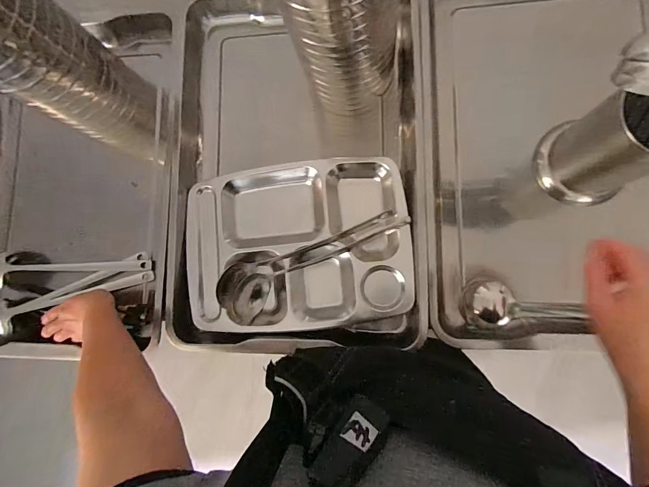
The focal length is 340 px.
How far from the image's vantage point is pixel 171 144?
1.832 feet

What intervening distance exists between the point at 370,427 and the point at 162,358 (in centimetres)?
40.2

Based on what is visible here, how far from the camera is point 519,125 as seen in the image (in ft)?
2.062

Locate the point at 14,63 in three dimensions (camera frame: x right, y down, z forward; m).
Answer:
(-0.397, -0.230, 0.439)

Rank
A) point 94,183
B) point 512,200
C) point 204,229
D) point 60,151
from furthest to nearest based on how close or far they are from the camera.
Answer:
point 94,183 → point 60,151 → point 512,200 → point 204,229

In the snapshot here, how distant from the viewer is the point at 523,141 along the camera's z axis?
63.3cm

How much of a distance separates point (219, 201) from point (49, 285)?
1.461 ft

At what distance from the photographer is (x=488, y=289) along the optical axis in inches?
19.67

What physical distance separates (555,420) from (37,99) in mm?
947

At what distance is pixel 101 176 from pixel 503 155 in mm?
895

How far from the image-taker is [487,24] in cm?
57.8

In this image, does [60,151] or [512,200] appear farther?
[60,151]

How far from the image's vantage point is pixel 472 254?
0.698 meters

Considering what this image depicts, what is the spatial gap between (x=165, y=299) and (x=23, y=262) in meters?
0.339

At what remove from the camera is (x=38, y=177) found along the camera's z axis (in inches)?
27.43

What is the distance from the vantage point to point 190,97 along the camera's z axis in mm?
580

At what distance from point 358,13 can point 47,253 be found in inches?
29.65

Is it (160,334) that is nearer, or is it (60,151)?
(160,334)

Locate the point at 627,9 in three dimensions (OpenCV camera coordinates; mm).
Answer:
(475, -367, 537)

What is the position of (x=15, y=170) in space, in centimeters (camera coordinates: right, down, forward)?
(-59.7, -14.2, 66.2)

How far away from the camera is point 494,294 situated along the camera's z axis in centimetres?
48.9

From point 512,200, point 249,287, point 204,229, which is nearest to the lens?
point 249,287

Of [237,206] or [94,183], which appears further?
[94,183]
